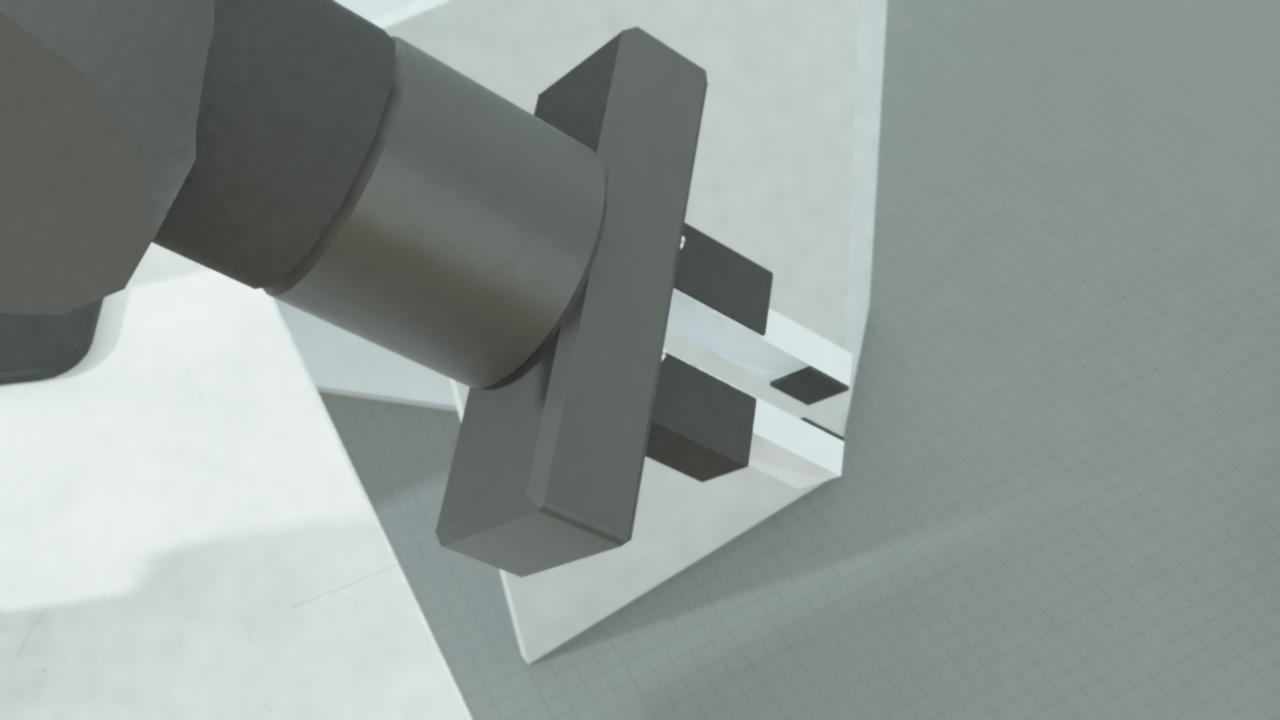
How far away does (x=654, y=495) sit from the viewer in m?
1.509

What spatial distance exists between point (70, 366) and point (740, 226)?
0.670 meters

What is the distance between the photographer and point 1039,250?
6.375 ft

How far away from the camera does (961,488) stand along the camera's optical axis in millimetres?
1685

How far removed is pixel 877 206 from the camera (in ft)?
6.652

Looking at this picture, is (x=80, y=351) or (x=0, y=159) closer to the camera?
(x=0, y=159)

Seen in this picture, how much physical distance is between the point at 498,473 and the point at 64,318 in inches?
22.53

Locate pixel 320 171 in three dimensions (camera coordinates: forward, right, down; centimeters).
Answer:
(30.9, -6.9, -4.1)

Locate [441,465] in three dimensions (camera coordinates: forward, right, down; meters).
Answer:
(1.769, -0.245, 0.130)

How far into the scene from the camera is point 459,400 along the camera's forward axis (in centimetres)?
124.6

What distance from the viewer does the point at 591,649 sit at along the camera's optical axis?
1576 mm

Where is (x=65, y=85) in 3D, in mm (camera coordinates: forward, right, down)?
(259, -103, -49)

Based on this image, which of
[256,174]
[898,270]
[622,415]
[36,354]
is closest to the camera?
[256,174]

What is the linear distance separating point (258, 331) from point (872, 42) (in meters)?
0.830

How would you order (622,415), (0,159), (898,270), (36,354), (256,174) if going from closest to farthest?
1. (0,159)
2. (256,174)
3. (622,415)
4. (36,354)
5. (898,270)

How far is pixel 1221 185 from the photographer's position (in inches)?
78.84

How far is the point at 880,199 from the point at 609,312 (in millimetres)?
1733

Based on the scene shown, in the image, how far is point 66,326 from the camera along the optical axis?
823mm

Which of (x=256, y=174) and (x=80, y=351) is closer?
(x=256, y=174)

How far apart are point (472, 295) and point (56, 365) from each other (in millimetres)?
552

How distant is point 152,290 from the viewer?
853 mm

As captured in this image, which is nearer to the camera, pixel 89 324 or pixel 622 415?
pixel 622 415

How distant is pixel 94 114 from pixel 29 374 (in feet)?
1.945
